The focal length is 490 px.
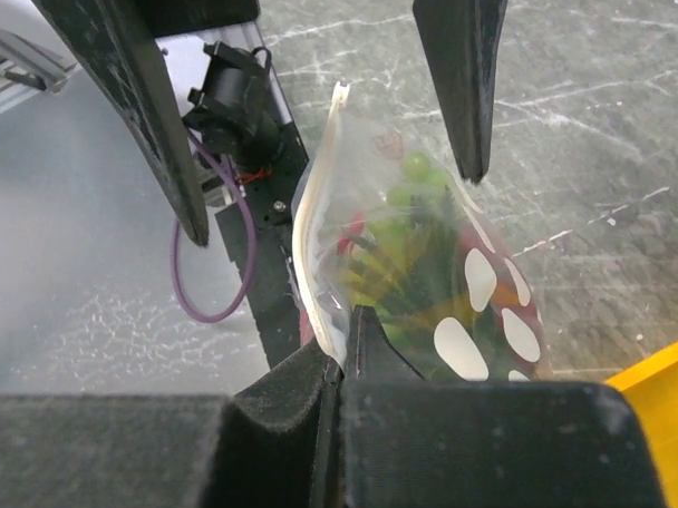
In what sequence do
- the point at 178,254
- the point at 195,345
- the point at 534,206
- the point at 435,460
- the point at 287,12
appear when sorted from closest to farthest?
the point at 435,460 → the point at 534,206 → the point at 195,345 → the point at 178,254 → the point at 287,12

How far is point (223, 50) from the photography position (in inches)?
17.54

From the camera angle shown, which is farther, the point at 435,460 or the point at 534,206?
the point at 534,206

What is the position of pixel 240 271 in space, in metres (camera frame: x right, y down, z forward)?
(-0.110, 0.019, 0.553)

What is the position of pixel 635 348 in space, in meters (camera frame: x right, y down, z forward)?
(0.268, 0.085, 0.417)

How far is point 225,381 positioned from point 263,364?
0.046m

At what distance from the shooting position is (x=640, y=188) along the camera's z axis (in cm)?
44.8

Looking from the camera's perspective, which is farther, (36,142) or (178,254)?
(36,142)

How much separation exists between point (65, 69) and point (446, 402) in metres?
0.836

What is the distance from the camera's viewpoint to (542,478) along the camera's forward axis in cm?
2.9

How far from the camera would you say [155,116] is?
0.134m

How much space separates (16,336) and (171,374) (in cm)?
23.4

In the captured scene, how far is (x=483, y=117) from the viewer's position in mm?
147

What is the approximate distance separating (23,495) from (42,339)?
683 mm

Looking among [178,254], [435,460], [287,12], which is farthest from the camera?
[287,12]

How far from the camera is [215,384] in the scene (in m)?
0.528

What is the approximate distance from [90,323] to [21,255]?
0.515 ft

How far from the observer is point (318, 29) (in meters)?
0.609

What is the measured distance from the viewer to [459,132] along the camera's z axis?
0.516ft

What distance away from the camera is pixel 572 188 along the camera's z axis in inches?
18.42

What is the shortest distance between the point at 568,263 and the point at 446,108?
34.8 centimetres

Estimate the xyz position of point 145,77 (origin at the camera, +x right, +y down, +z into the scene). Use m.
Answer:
(-0.051, -0.047, 0.131)

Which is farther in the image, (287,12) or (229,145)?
(287,12)
